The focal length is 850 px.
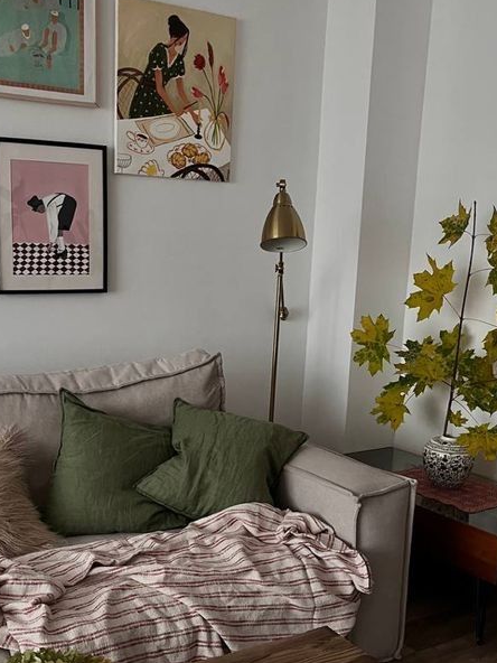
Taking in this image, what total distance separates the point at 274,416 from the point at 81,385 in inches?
43.2

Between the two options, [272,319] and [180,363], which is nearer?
[180,363]

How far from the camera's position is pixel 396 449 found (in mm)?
3623

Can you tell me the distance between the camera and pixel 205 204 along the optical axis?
335 centimetres

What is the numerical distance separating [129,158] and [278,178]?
2.20 feet

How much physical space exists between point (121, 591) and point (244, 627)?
325 mm

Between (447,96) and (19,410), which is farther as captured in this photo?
(447,96)

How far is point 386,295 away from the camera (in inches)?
140

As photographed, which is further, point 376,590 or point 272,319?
point 272,319

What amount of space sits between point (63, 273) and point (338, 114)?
1.32 meters

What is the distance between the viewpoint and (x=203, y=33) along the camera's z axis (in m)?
3.25

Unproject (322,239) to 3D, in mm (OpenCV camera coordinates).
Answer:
(311, -383, 3613)

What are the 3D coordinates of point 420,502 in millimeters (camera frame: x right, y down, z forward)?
(603, 600, 2949)

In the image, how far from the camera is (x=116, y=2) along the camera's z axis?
10.0 feet

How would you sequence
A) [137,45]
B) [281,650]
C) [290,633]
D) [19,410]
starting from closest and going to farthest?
[281,650], [290,633], [19,410], [137,45]

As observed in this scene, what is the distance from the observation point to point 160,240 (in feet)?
10.7

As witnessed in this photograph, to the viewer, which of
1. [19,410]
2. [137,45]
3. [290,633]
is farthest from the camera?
[137,45]

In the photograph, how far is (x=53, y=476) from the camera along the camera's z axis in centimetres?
258

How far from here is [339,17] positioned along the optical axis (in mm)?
3524

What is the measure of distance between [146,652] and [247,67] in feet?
7.59

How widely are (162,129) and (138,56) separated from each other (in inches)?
10.3

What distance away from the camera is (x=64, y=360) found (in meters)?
3.10

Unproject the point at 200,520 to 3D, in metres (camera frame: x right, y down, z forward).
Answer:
(-0.14, 0.57, 2.52)
